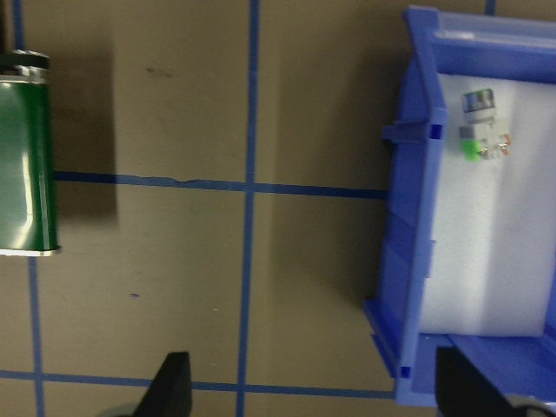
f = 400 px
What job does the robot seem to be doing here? It seems to be moving items into or out of a bin, though the photo doesn't show which.
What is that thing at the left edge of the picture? It's a shiny dark green cylinder with a black top, like a can or canister.
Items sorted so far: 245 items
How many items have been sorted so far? So far, 245 items have been sorted.
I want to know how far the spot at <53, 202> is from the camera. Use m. Roughly 0.377 metres.
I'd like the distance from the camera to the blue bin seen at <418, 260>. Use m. Roughly 0.327 metres.
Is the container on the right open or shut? It's open at the top, so you can see inside it.
